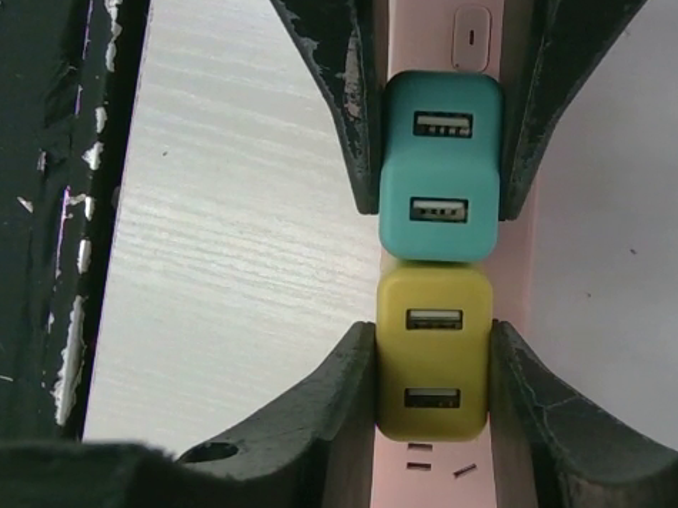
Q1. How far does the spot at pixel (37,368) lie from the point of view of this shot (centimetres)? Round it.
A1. I'd estimate 23 cm.

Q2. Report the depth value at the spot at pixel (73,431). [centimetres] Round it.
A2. I'd estimate 24 cm.

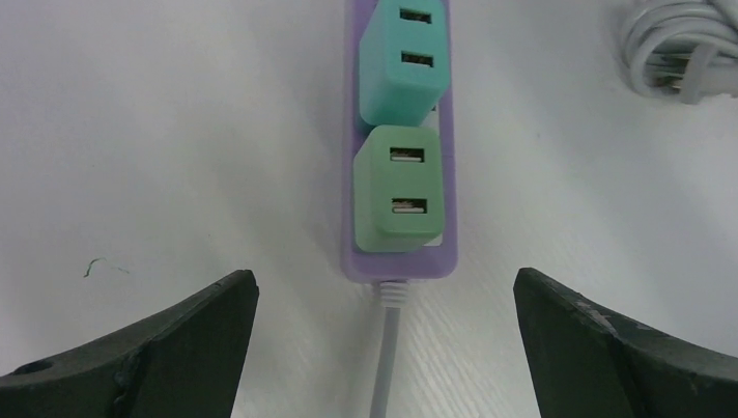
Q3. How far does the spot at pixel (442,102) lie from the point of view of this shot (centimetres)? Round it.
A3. I'd estimate 19 cm.

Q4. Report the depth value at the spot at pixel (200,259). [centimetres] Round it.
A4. I'd estimate 21 cm.

